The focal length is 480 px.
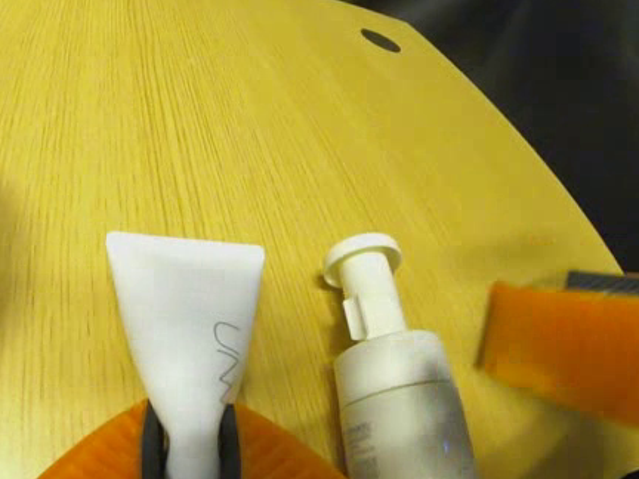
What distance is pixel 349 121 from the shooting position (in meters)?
0.36

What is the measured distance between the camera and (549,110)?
741 mm

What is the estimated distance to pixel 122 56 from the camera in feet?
0.97

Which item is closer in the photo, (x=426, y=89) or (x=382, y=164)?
(x=382, y=164)

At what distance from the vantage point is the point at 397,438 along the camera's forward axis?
0.15m

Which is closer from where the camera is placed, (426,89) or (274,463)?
(274,463)

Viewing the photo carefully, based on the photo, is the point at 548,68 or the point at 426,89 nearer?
the point at 426,89

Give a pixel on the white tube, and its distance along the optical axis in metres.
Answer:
(188, 327), 0.149 metres

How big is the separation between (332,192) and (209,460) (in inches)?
8.05

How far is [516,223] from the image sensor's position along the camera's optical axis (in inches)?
14.72

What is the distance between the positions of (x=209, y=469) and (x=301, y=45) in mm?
434

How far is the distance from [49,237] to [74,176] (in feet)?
0.15

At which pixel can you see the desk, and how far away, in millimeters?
(172, 105), 279 millimeters

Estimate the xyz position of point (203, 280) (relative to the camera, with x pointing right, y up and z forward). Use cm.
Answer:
(-4.1, -1.7, 16.3)

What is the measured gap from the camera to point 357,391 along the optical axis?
0.566ft

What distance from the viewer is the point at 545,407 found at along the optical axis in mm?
250

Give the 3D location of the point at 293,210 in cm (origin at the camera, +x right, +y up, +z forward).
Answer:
(-1.4, 1.8, 26.2)

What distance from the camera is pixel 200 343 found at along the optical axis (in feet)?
0.48

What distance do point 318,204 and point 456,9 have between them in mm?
562
